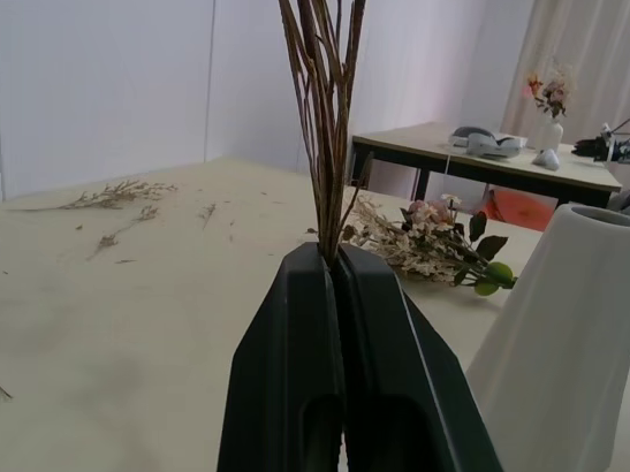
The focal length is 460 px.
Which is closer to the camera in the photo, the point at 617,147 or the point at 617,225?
the point at 617,225

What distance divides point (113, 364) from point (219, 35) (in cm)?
73.0

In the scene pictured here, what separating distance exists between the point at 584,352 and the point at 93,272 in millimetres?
386

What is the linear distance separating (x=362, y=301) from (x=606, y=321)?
18.9 centimetres

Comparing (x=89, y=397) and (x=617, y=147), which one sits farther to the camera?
(x=617, y=147)

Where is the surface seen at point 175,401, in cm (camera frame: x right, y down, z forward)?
(-8.6, 10.2, 27.7)

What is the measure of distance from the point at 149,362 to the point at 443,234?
0.285 meters

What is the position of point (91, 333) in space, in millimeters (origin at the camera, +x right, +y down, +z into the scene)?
(-164, 72, 327)

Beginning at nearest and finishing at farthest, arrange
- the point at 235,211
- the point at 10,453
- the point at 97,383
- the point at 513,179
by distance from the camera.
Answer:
the point at 10,453 → the point at 97,383 → the point at 235,211 → the point at 513,179

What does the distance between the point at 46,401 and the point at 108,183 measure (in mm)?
499

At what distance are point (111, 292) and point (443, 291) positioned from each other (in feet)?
1.034

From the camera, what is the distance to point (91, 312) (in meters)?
0.353

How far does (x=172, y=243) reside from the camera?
505mm

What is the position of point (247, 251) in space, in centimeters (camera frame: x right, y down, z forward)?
(-7.8, 1.8, 51.6)

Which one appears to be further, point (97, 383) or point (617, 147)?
point (617, 147)

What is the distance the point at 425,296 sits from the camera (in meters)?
0.454

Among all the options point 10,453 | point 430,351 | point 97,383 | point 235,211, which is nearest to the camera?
point 430,351

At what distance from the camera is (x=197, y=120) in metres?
0.874

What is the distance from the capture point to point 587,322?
0.698ft

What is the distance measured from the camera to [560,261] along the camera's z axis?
0.719ft

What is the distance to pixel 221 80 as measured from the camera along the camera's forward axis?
0.903 meters

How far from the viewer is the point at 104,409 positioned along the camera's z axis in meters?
0.261

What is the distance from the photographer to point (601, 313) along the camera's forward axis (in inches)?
8.31
